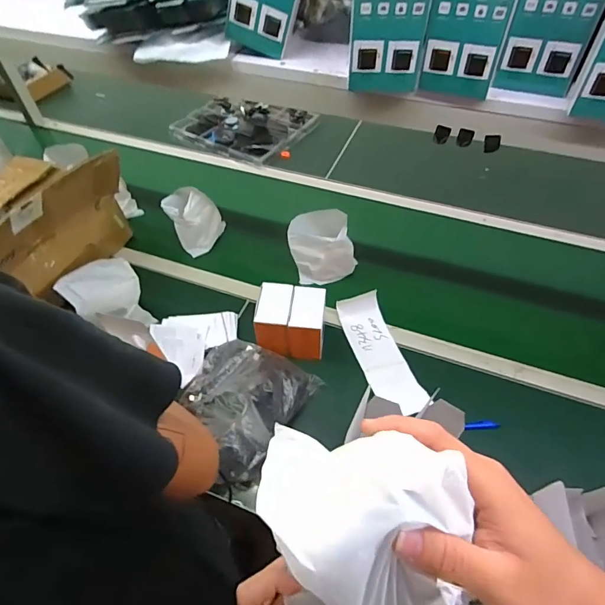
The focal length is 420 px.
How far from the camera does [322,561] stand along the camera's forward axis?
0.219 meters

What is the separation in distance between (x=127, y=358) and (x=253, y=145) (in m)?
1.113

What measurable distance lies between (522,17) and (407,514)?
20.69 inches

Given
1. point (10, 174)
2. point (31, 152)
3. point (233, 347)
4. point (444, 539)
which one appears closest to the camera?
point (444, 539)

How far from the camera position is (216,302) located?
46.15 inches

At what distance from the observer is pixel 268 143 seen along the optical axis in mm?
1312

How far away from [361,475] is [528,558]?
9.6 centimetres

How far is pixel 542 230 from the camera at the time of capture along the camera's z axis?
3.554 ft

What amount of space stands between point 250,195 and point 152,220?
0.288 m

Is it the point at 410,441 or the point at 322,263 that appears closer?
the point at 410,441

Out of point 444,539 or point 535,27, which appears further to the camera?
point 535,27

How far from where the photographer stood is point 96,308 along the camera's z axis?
32.74 inches

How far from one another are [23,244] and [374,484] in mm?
828

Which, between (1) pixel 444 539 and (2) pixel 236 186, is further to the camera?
(2) pixel 236 186

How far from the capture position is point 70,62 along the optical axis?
1.409 m

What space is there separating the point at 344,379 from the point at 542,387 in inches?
14.46

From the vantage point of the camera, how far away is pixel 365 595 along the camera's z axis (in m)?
0.233

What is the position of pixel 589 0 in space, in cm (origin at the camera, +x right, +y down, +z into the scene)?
(29.7, -31.3, 43.8)

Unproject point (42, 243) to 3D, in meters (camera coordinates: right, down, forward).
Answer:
(-0.523, -0.119, 0.849)

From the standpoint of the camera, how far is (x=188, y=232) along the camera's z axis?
3.345 ft

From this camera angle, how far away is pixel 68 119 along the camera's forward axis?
59.91 inches

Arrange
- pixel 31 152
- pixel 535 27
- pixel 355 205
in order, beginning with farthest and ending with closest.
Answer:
pixel 31 152 → pixel 355 205 → pixel 535 27

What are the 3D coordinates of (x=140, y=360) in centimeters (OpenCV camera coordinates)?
(-12.3, 4.4, 32.1)
